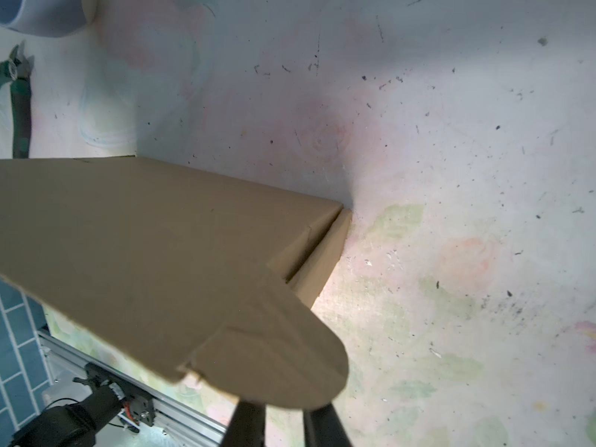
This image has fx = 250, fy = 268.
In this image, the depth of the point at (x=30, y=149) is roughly 41 cm.
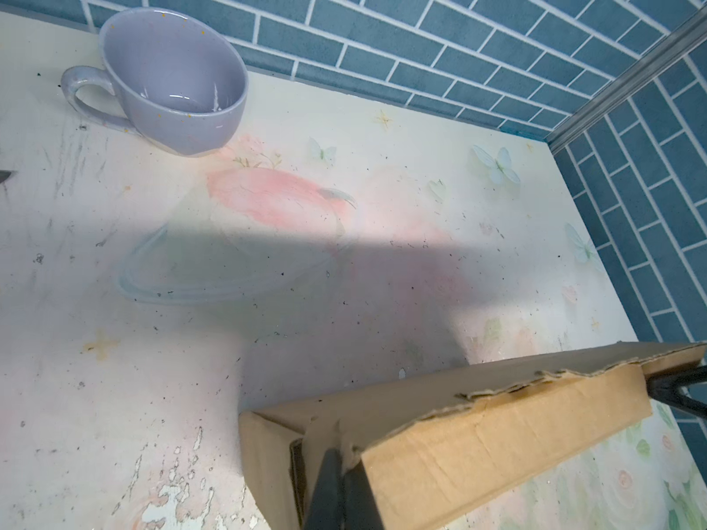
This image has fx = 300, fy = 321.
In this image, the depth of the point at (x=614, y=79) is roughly 67 cm.
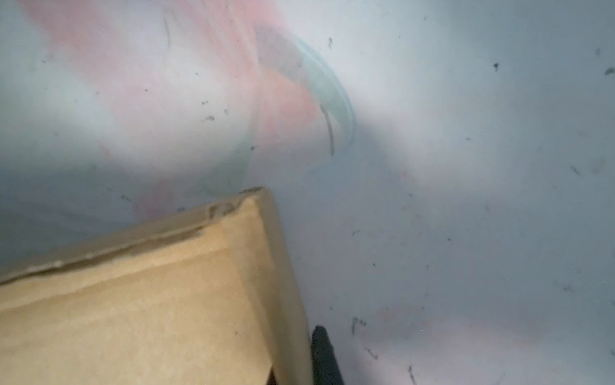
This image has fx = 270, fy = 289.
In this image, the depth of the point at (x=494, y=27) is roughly 11 cm.
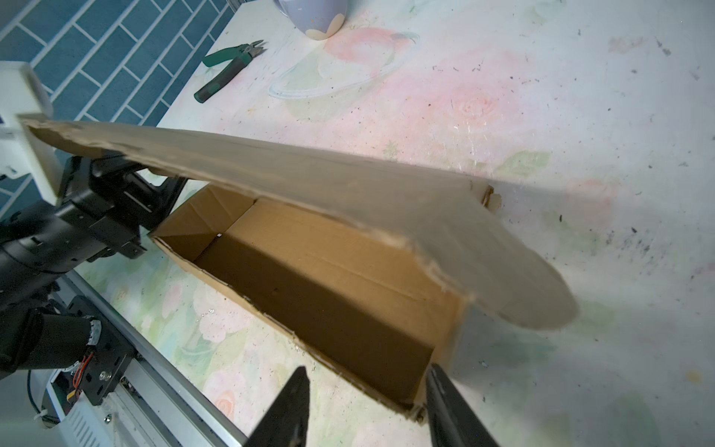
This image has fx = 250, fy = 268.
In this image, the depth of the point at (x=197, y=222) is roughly 29 cm.
